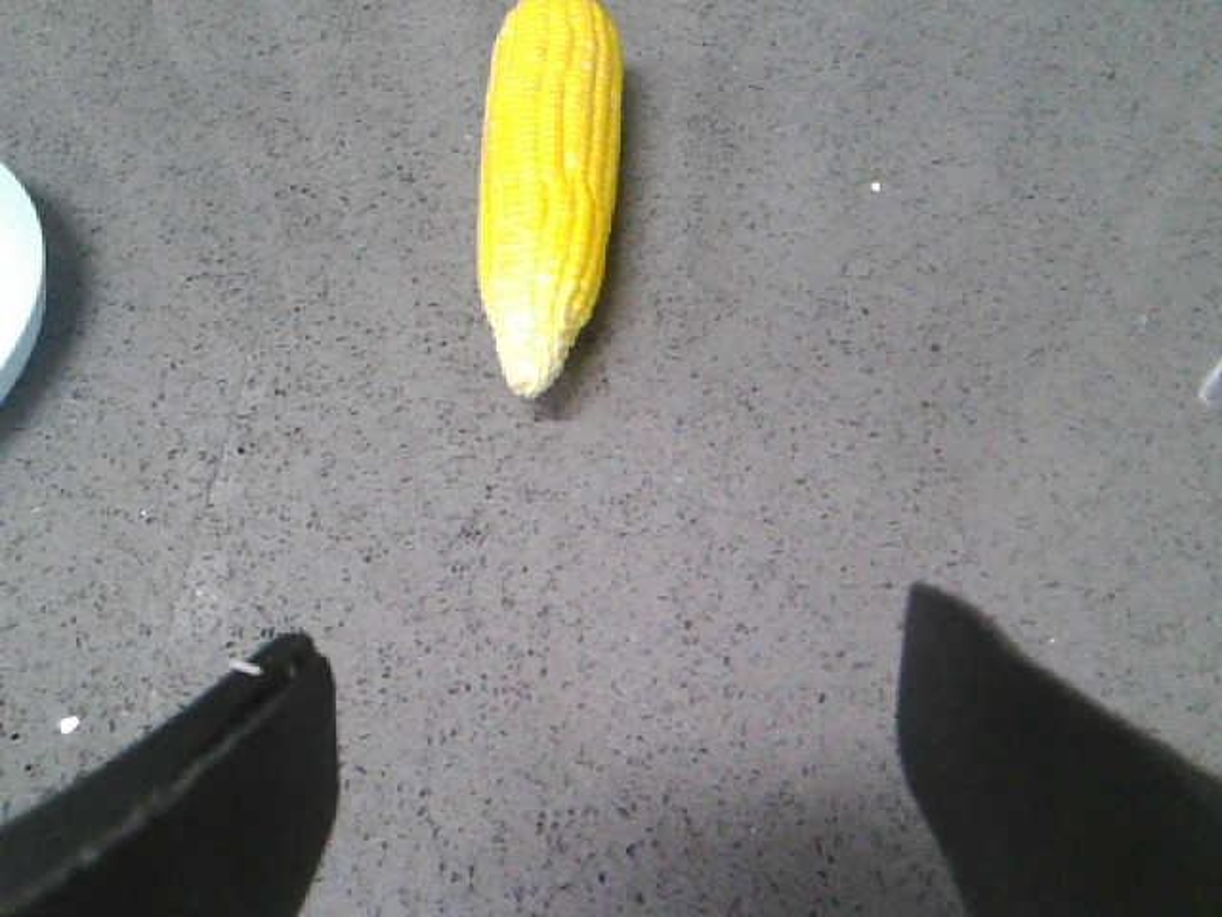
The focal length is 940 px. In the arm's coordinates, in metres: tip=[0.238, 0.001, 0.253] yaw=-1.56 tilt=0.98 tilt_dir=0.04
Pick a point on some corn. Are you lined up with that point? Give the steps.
Corn: at (548, 163)
Going straight down, the gripper lands at: (659, 905)
Error right in the image ≈ -0.026 m
Error up in the image ≈ 0.217 m
Image right, in the arm's axes = (cos(yaw), sin(yaw)) = (cos(-1.56), sin(-1.56)) = (0.011, -1.000)
Image up, in the arm's axes = (-sin(yaw), cos(yaw)) = (1.000, 0.011)
Move = error right * image right + error up * image up = -0.026 * (0.011, -1.000) + 0.217 * (1.000, 0.011) = (0.217, 0.028) m
Target = tip + move = (0.238, 0.001) + (0.217, 0.028) = (0.455, 0.029) m
Distance to move = sqrt(0.217^2 + 0.028^2) = 0.219 m
Lined up (within 0.02 m)? 0.219 >= 0.02, so no
